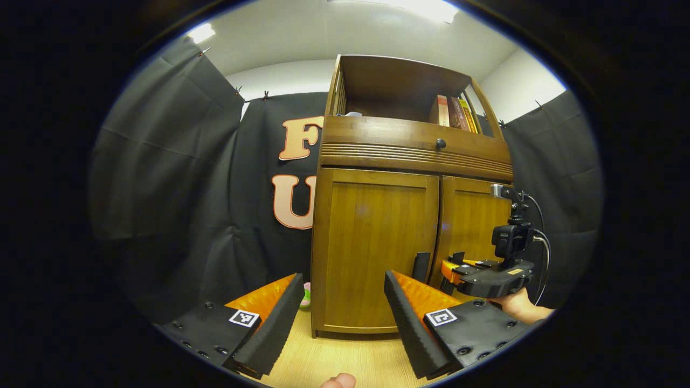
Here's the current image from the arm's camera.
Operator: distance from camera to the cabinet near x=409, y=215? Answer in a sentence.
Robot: The distance between the camera and the cabinet near x=409, y=215 comes out to 0.358 m.
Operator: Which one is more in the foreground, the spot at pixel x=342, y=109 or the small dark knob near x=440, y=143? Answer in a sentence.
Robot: Looking at the spot at pixel x=342, y=109 and the small dark knob near x=440, y=143, what sits nearer the lens is the small dark knob near x=440, y=143.
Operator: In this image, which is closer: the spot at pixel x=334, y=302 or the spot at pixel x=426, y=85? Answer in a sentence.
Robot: Measured from the camera, the closer of the spot at pixel x=334, y=302 and the spot at pixel x=426, y=85 is the spot at pixel x=334, y=302.
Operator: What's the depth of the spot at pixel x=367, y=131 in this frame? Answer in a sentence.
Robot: Looking through the camera, the spot at pixel x=367, y=131 is about 0.383 m away.
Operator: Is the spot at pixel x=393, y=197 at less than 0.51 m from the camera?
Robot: yep
